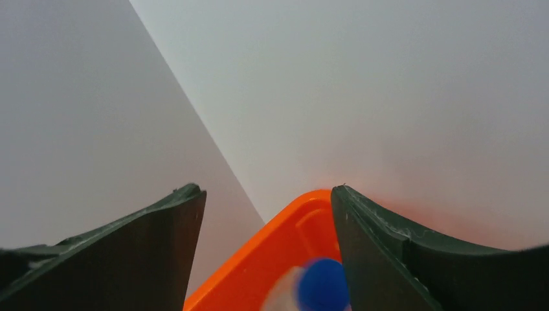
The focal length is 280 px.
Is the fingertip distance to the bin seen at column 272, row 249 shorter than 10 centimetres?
no
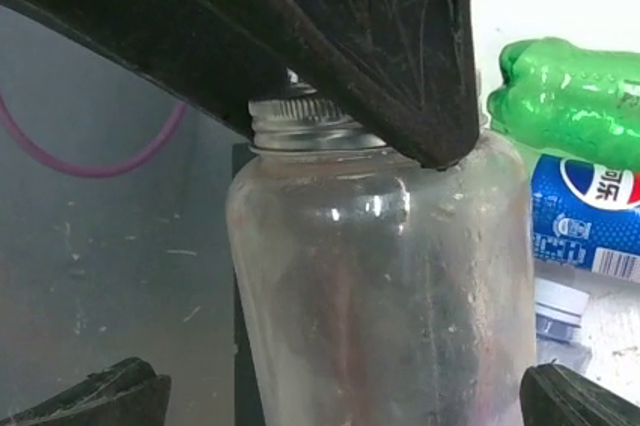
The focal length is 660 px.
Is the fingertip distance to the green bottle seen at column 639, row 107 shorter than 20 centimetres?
no
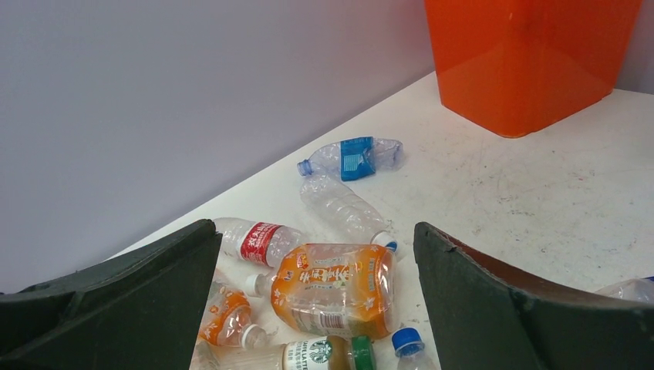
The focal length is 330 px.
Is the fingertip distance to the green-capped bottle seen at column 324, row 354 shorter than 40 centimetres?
yes
